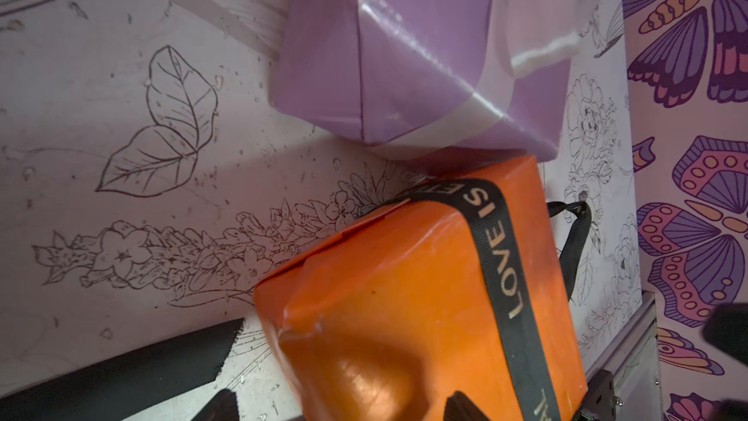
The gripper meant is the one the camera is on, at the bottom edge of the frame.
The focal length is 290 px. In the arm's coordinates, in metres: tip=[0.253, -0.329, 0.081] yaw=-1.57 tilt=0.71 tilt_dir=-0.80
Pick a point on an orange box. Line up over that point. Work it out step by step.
Orange box: pixel (421, 308)
Where the gripper would land: (344, 407)
Error right in the picture ≈ 0.026 m
Error up in the picture ≈ 0.029 m
Picture right, in the arm's axes = (cos(yaw), sin(yaw)) = (cos(-1.57), sin(-1.57)) = (0.001, -1.000)
Picture up, in the arm's axes = (-sin(yaw), cos(yaw)) = (1.000, 0.001)
Move = error right · picture right + error up · picture up = 0.026 · (0.001, -1.000) + 0.029 · (1.000, 0.001) = (0.029, -0.026) m
Goal = tip + move = (0.253, -0.329) + (0.029, -0.026) = (0.282, -0.355) m
Distance to move = √(0.029² + (-0.026)²) = 0.039 m
Lined up to begin with (within 0.02 m)? 0.039 ≥ 0.02, so no
